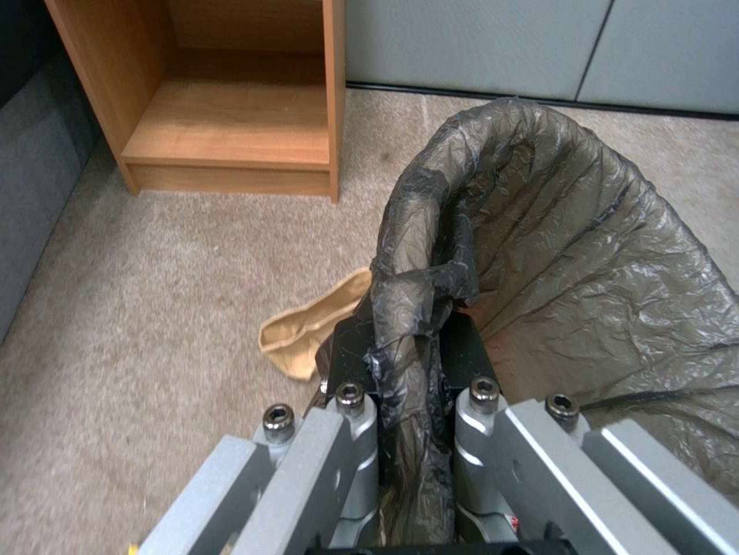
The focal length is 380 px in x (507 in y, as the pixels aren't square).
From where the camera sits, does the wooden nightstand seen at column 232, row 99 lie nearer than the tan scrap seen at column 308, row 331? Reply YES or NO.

NO

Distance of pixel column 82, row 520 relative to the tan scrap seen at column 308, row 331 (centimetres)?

31.3cm

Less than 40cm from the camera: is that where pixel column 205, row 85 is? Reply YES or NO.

NO

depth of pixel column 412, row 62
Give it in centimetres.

87.8cm

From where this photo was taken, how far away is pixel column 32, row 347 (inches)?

21.6in

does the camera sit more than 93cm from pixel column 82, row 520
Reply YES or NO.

NO

